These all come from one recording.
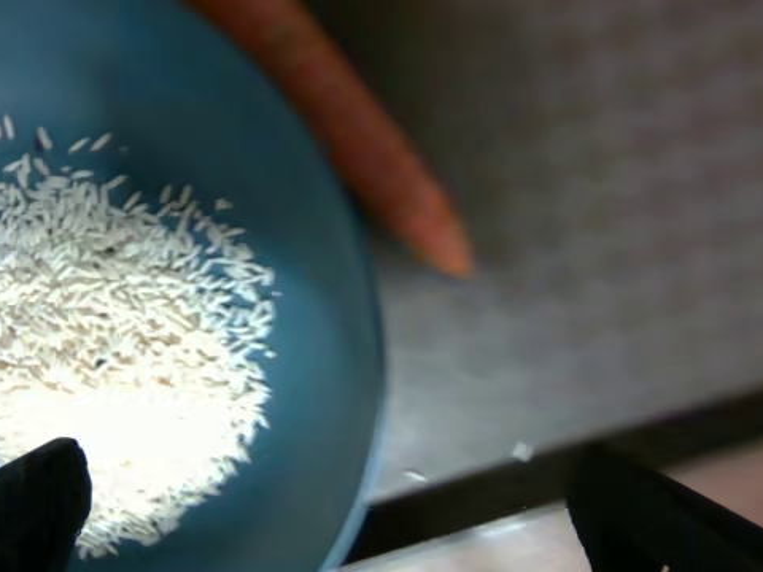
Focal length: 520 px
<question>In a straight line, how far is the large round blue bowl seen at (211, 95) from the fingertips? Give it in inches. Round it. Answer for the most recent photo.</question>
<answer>Approx. 4 inches.</answer>
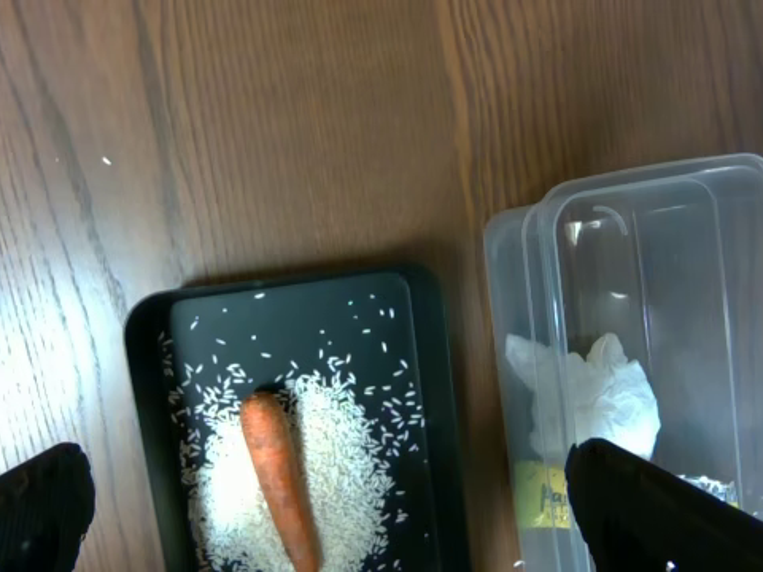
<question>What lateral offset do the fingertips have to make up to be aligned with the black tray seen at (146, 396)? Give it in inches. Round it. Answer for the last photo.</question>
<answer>Left by 4 inches.</answer>
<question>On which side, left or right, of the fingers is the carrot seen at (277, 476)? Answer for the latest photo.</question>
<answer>Left.</answer>
